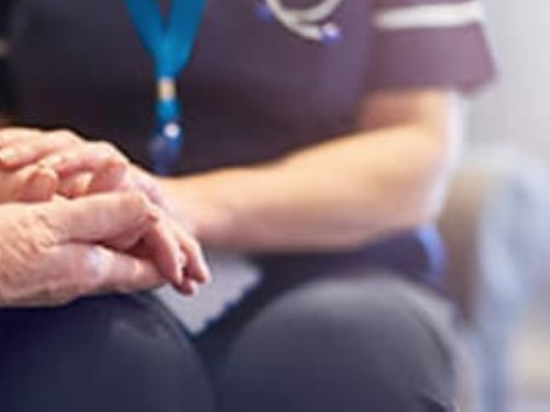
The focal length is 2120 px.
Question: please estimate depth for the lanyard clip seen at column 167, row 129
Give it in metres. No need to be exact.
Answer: 1.7

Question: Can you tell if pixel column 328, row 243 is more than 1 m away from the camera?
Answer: Yes

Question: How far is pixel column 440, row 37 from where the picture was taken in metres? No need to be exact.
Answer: 1.8

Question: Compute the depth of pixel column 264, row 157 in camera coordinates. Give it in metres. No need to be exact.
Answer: 1.8

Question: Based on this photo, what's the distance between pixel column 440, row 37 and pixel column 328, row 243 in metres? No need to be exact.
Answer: 0.2

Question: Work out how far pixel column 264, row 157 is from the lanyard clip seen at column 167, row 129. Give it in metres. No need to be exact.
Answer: 0.1

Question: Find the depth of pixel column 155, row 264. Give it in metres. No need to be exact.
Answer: 1.5

